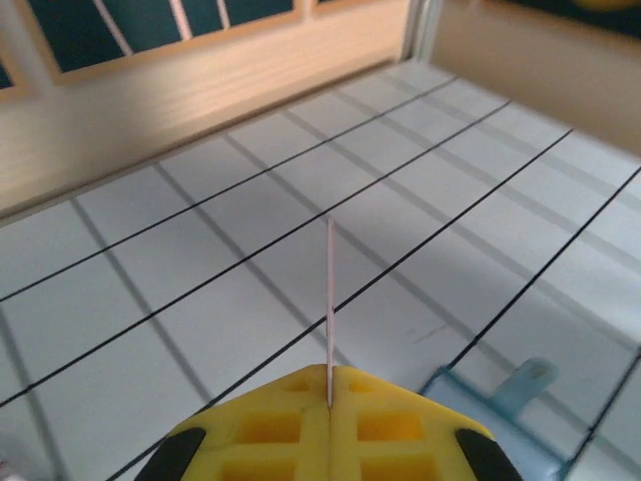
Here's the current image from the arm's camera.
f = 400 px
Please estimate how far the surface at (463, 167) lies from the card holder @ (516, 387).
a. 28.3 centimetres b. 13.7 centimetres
a
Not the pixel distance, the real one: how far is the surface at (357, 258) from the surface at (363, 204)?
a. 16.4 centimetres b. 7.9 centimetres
b
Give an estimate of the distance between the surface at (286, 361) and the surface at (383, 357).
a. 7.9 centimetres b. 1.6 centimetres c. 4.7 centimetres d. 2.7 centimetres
a
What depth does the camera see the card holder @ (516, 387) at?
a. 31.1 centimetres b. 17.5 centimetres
a
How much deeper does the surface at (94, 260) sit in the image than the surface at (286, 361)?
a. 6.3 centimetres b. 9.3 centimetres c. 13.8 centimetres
a
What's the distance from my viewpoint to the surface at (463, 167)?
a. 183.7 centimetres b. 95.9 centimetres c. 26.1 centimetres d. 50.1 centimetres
d
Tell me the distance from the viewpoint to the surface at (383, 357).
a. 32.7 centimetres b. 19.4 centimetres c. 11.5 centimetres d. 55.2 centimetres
a
